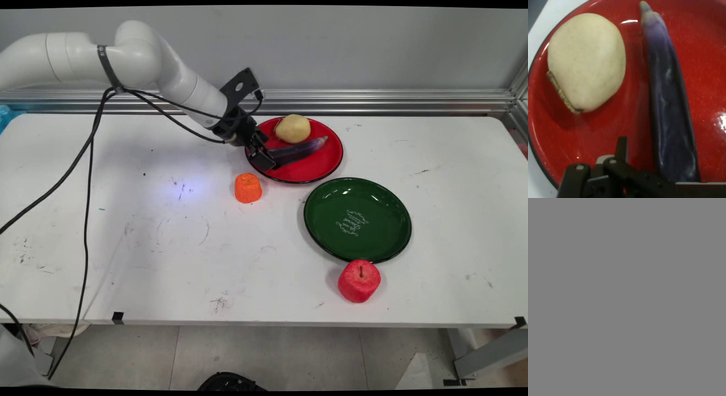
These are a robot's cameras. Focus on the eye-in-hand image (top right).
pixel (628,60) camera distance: 27 cm
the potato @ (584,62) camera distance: 21 cm
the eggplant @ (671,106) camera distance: 21 cm
